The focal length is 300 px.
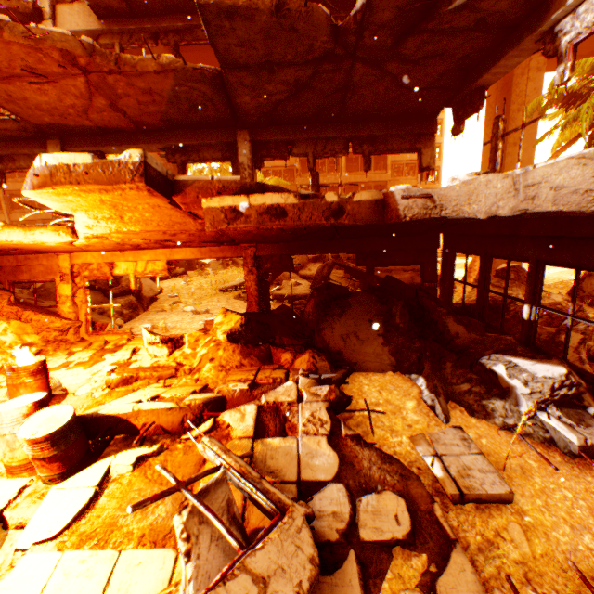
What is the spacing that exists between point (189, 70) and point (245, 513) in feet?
23.9

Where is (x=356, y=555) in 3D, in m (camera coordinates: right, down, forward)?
(0.55, 2.38, 2.74)

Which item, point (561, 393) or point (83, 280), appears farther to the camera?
point (83, 280)

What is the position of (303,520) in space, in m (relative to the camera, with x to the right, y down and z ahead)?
(0.05, 1.95, 2.59)

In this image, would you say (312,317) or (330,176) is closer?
(312,317)

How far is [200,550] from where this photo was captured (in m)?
2.34

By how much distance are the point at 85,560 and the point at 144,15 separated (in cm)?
1098

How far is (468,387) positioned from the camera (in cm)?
469

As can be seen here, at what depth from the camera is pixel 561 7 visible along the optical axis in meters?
4.02

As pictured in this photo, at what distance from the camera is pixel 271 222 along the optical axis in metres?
3.38

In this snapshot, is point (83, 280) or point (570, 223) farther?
point (83, 280)

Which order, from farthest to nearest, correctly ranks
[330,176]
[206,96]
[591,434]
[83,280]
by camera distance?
1. [330,176]
2. [83,280]
3. [206,96]
4. [591,434]

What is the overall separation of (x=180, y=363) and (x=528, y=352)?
6.51 m

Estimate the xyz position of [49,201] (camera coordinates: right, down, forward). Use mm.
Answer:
(-2949, -1134, 3541)

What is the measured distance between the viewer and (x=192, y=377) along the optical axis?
18.9ft

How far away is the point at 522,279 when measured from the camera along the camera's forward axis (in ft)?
31.4

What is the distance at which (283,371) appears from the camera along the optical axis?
5.30 metres

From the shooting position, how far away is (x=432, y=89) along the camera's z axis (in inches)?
254

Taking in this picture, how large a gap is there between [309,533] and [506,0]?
6984 mm

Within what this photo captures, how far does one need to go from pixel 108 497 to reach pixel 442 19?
792cm

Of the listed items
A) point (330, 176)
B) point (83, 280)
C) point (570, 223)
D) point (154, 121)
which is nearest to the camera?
point (570, 223)

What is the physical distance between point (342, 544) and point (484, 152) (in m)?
27.4

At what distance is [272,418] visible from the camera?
13.6 feet
